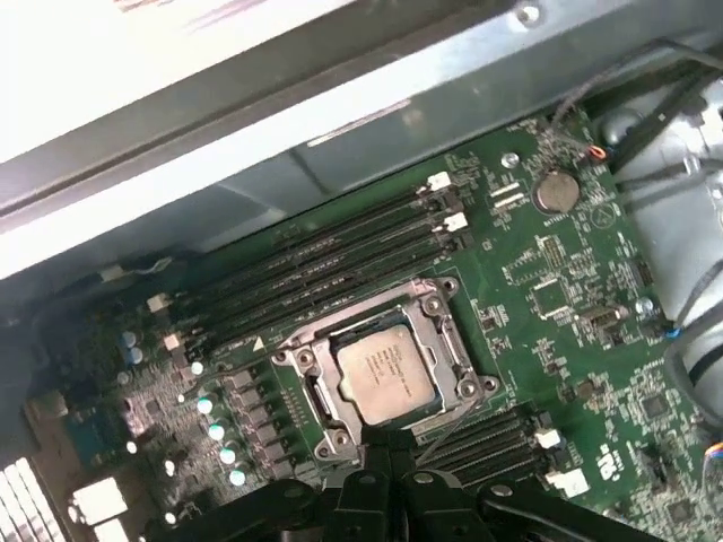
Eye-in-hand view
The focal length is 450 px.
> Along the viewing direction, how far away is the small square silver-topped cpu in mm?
226
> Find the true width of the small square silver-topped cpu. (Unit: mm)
44
